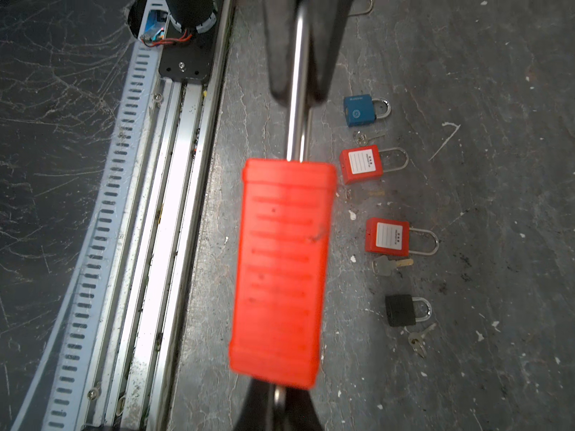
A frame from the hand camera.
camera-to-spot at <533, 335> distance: 303 millimeters
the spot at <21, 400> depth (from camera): 262 millimeters
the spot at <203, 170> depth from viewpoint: 327 millimeters
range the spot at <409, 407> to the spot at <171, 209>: 304 millimeters
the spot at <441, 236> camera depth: 319 millimeters
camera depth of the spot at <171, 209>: 309 millimeters
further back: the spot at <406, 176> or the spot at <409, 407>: the spot at <406, 176>
